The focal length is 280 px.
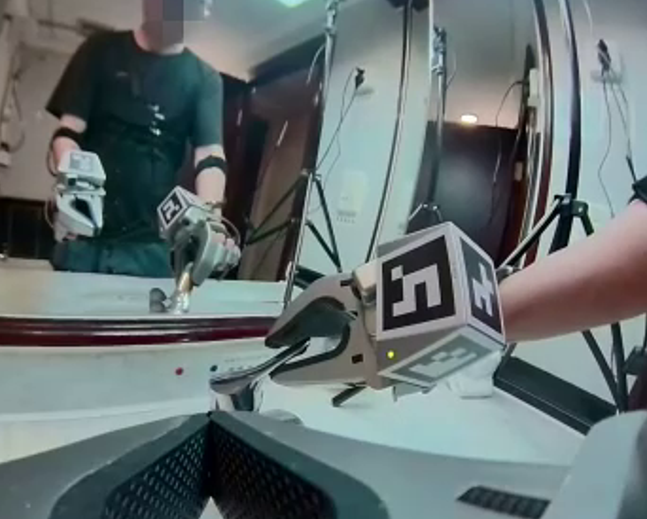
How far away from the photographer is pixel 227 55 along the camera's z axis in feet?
5.311

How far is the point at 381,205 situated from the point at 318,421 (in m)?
0.786

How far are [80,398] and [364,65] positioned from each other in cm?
138.5

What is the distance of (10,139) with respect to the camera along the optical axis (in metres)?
1.008

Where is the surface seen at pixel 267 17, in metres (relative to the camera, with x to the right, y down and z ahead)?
(-0.213, -1.481, 1.465)

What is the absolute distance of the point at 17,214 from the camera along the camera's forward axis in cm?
117.9

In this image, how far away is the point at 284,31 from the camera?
151.8 centimetres

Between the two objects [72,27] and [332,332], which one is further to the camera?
[72,27]

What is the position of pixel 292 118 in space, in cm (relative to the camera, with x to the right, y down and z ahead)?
(-14.6, -85.7, 167.1)

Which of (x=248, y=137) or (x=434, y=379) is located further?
(x=248, y=137)

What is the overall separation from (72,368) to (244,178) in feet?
5.864

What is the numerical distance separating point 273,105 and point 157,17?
3.762ft

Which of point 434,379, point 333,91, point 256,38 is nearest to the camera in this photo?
point 434,379

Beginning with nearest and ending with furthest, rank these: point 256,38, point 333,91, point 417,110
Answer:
point 417,110, point 333,91, point 256,38

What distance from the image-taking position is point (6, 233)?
1.132 metres

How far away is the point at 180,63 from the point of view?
70.3 cm

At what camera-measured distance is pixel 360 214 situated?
3.554ft

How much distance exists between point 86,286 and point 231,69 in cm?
173.5

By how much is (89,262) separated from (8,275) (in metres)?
0.246

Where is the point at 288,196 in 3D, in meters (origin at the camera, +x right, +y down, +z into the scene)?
(-0.102, -0.197, 0.887)

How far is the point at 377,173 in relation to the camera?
3.484 feet

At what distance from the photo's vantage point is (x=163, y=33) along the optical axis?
0.626 metres

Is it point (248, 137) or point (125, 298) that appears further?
point (248, 137)
